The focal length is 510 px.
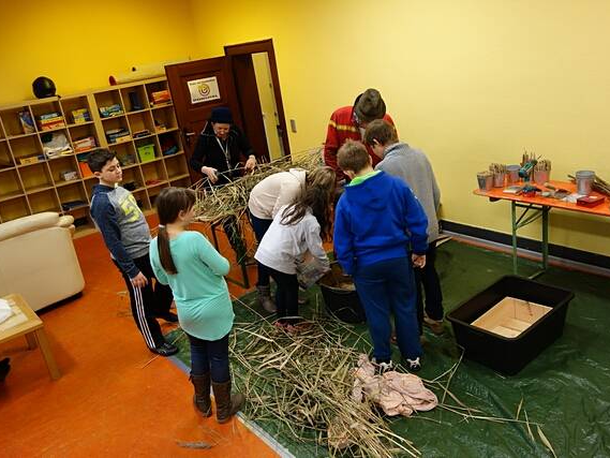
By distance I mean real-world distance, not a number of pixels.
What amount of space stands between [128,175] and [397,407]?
591 centimetres

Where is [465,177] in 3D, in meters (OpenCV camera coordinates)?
(1.46, -0.47, 4.56)

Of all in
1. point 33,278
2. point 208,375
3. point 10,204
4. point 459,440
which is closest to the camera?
point 459,440

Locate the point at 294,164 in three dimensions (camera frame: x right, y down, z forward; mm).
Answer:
(-96, -584, 4600)

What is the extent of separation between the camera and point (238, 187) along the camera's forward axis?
426 cm

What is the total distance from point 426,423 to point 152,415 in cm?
161

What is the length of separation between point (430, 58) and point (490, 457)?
3.35 metres

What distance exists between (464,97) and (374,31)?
1.20 metres

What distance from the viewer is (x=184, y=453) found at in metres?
2.71

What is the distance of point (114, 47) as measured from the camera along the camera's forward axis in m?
7.03

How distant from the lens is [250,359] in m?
3.32

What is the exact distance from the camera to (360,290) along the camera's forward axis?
2.75 meters

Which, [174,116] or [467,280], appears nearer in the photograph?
[467,280]

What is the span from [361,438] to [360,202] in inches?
45.3

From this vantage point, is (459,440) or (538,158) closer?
(459,440)

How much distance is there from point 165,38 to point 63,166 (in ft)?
7.82

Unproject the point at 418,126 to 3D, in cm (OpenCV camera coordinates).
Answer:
(108, -98, 479)

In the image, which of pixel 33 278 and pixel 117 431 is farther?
pixel 33 278

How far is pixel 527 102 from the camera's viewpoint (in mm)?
3878

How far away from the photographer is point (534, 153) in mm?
3952

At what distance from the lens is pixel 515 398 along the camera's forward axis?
265cm

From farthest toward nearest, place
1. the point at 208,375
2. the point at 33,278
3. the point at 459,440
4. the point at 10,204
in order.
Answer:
the point at 10,204 > the point at 33,278 > the point at 208,375 > the point at 459,440

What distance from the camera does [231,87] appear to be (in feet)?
22.9
